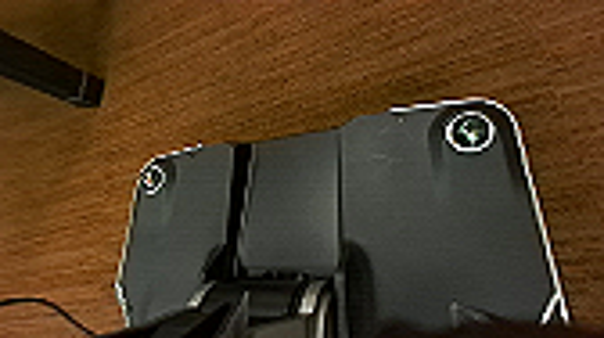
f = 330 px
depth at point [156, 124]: 93.5 cm.
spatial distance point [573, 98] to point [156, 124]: 97.6 cm.
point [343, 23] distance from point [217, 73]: 35.2 cm.
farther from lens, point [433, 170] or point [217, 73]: Point [217, 73].
